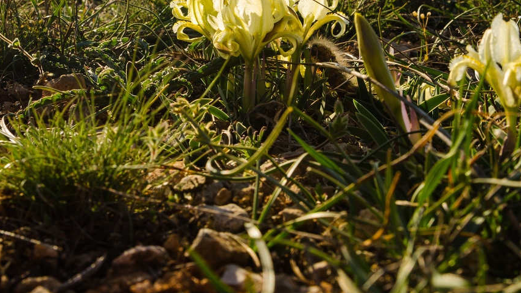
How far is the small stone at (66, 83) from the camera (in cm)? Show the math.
Edge pixels: (46, 85), (84, 80)
Real size ≈ 3.1 cm
Apparent size = √((84 - 46)² + (85 - 80)²) = 38 px
Focal length ≈ 610 px
Depth = focal length × real size / apparent size = 610 × 3.1 / 38 = 49.8 cm
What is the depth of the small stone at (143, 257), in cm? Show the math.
Edge pixels: (113, 260), (168, 257)
Real size ≈ 2.7 cm
Apparent size = √((168 - 113)² + (260 - 257)²) = 55 px
Depth = focal length × real size / apparent size = 610 × 2.7 / 55 = 29.9 cm
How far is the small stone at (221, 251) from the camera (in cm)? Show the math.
Edge pixels: (192, 248), (249, 248)
Real size ≈ 2.8 cm
Apparent size = 249 - 192 = 57 px
Depth = focal length × real size / apparent size = 610 × 2.8 / 57 = 30.0 cm
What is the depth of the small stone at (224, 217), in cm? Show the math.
Edge pixels: (206, 220), (249, 216)
Real size ≈ 2.3 cm
Apparent size = √((249 - 206)² + (220 - 216)²) = 43 px
Depth = focal length × real size / apparent size = 610 × 2.3 / 43 = 32.6 cm
